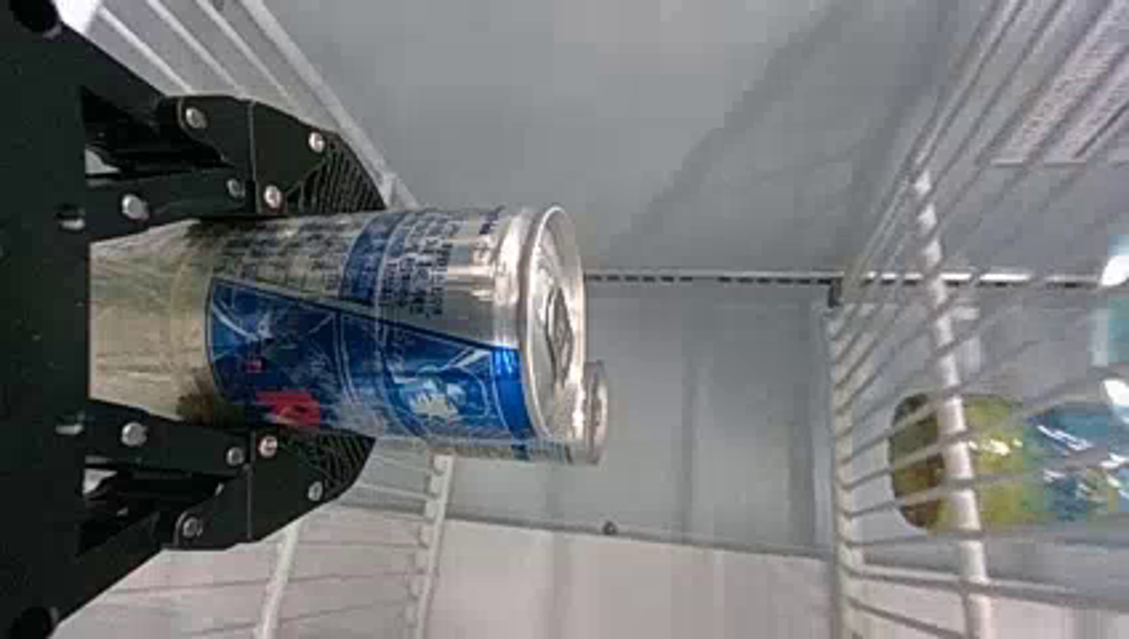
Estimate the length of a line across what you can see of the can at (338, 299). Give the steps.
Real size ~ 5.0 cm
Endpoints: (338, 216), (338, 427)
Size in pixels = 427 - 216 = 211 px
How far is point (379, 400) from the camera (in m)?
0.12
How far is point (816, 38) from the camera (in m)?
0.23
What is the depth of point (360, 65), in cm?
26.8
